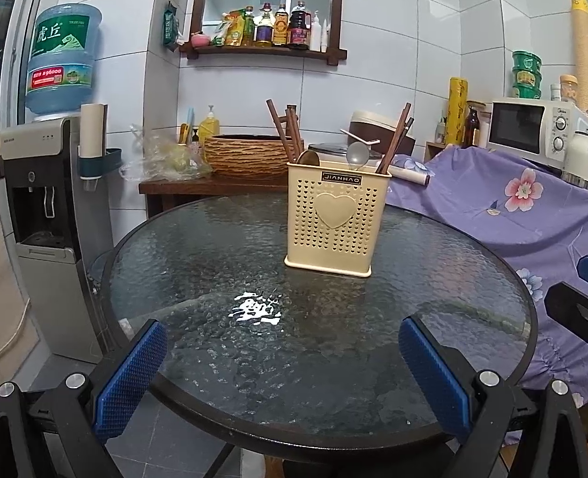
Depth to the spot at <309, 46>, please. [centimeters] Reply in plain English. The camera is separated from the spot at <309, 46> by 108.7 cm.
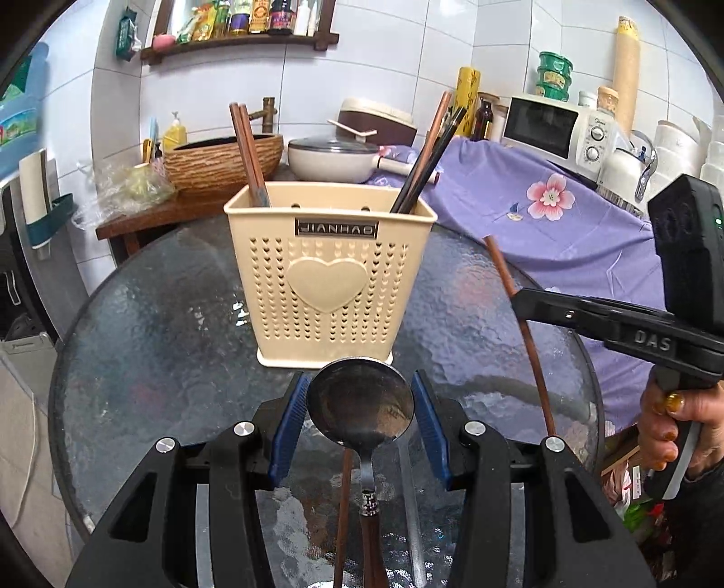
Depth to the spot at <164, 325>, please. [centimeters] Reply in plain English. The camera is separated from the spot at <164, 325> by 27.6 cm.
